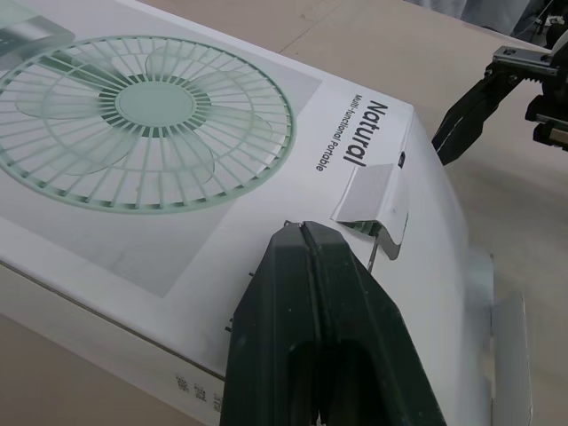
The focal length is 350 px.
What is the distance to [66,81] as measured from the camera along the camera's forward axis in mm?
133

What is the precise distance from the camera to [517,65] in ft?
0.622

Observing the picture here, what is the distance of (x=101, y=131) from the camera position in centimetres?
11.9

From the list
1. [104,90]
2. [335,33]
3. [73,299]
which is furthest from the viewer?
[335,33]

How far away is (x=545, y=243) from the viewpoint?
243mm

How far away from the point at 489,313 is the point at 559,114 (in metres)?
0.119

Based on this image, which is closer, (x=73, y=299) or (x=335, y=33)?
(x=73, y=299)

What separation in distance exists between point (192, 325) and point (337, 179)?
0.073 m

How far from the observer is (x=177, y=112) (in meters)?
0.133

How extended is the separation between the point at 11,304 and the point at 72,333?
0.91 inches

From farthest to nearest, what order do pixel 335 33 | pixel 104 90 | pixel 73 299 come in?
pixel 335 33 > pixel 104 90 > pixel 73 299

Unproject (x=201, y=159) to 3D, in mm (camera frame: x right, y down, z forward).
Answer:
(-28, -19, 120)

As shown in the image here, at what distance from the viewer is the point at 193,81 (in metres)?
0.149

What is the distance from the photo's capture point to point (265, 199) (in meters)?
0.115

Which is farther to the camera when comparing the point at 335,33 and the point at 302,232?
the point at 335,33

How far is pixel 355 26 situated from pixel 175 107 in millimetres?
406

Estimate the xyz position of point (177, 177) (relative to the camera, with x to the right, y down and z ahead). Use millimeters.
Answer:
(-34, -12, 112)

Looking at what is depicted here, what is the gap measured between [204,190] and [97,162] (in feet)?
0.116

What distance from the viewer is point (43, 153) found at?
10.8cm

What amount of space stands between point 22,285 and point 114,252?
25 mm

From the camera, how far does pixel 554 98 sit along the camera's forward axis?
188 mm

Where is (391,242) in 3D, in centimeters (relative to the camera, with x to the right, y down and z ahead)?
(3.7, 1.0, 11.9)

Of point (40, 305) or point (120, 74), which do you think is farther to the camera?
point (120, 74)
